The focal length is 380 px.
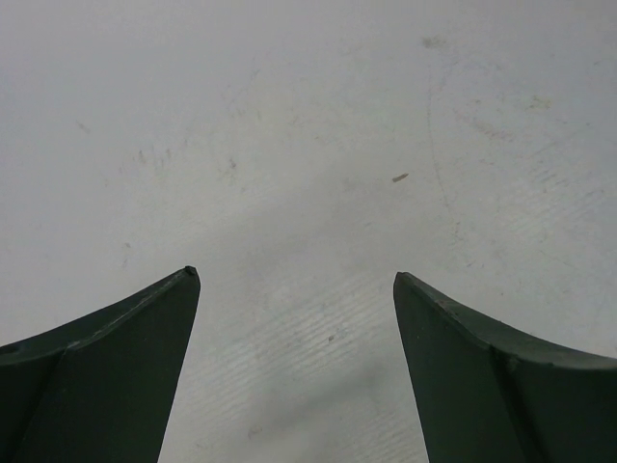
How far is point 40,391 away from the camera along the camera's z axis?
2.54 inches

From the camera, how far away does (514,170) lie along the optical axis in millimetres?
269

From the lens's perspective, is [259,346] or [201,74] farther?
[201,74]

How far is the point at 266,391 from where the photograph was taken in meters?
0.23

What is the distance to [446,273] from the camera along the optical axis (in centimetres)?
24.8

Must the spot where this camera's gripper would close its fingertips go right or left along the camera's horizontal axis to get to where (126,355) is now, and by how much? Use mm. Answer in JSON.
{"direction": "left", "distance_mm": 40}

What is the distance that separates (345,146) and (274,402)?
0.604ft

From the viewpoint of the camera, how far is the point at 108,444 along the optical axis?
0.09m

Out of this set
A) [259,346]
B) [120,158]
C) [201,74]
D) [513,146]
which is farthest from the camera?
[201,74]

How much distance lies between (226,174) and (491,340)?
0.24 meters

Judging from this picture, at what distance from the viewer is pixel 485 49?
1.002ft

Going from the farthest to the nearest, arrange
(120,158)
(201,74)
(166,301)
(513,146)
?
(201,74), (120,158), (513,146), (166,301)

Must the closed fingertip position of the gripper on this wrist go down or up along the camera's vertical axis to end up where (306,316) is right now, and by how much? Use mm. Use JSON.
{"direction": "down", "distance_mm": 35}

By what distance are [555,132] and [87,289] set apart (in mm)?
356

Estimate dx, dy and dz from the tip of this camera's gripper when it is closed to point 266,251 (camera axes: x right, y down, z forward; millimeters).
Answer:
(-23, -6, 113)

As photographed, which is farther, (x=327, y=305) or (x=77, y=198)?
(x=77, y=198)

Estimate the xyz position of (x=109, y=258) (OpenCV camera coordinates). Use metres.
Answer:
(-0.140, 0.017, 0.268)

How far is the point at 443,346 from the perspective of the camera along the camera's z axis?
9.5cm

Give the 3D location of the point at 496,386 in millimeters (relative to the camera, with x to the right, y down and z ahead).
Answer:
(35, 27, 69)

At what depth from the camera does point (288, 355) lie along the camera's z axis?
0.782 ft

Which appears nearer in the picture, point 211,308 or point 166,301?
point 166,301

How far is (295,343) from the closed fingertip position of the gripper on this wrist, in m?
0.10

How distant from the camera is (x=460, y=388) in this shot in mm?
85

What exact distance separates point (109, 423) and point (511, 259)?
0.800 ft

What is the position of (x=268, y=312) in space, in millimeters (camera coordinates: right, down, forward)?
(-25, 50, 248)

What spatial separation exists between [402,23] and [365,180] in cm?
15.3

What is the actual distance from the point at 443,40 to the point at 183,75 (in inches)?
8.64
